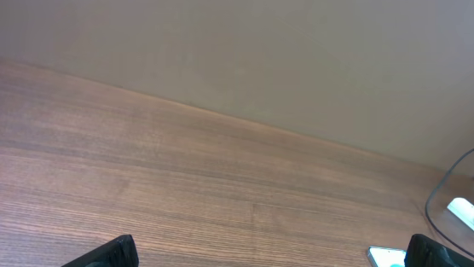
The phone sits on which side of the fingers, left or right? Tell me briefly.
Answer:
Right.
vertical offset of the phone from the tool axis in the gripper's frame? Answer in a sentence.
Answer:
Move 222 mm down.
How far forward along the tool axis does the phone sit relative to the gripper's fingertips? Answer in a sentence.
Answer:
That'd be 201 mm.
